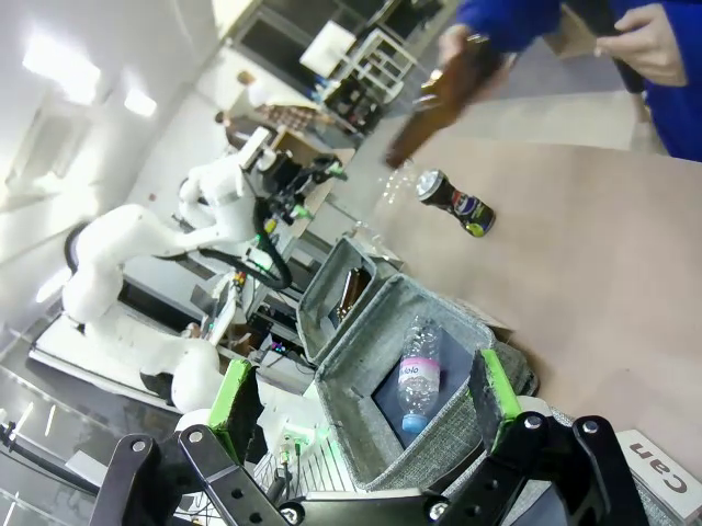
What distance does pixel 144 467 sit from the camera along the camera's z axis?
0.09m

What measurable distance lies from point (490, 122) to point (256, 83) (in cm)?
335.9

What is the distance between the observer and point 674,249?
1.048 ft

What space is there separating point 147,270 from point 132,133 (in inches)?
64.61

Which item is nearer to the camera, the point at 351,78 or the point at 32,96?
the point at 32,96

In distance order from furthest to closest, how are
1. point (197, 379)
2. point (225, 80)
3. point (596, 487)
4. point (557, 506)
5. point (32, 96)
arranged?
1. point (225, 80)
2. point (32, 96)
3. point (197, 379)
4. point (557, 506)
5. point (596, 487)

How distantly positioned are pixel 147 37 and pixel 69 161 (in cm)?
137.5

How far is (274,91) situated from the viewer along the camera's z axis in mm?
4841

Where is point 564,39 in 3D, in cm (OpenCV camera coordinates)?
(135.2, -147.6, 198.1)

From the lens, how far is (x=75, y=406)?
99.16 inches

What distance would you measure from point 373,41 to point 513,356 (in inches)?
211.84

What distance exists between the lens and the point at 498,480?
0.08 m

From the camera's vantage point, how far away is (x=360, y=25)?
16.597ft

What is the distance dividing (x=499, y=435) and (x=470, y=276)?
0.52 m

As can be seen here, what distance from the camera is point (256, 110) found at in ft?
15.28

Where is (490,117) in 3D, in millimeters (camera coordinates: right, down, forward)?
(987, -1095, 2578)

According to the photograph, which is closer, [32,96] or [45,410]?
[32,96]

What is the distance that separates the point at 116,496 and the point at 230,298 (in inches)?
87.63

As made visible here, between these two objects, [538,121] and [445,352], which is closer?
[445,352]

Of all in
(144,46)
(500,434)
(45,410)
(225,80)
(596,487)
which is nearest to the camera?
(596,487)

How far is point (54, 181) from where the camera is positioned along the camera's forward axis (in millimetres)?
2821

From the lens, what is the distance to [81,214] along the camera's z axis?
11.655ft

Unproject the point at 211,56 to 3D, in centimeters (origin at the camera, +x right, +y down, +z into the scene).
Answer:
(-185.4, -283.9, 450.8)
